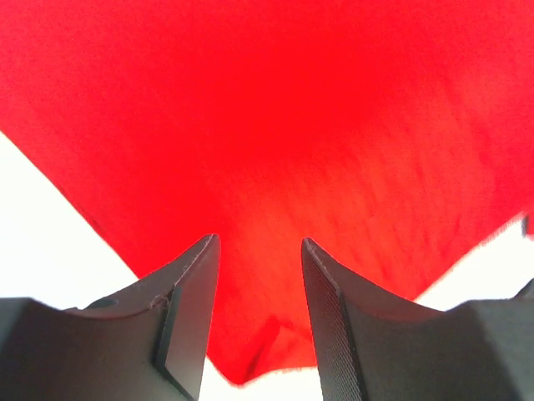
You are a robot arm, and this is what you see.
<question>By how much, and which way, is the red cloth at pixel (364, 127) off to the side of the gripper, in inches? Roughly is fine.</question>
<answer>Approximately 4 in to the right.</answer>
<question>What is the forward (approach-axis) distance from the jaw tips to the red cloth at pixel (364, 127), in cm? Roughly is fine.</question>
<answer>About 16 cm along the axis.</answer>
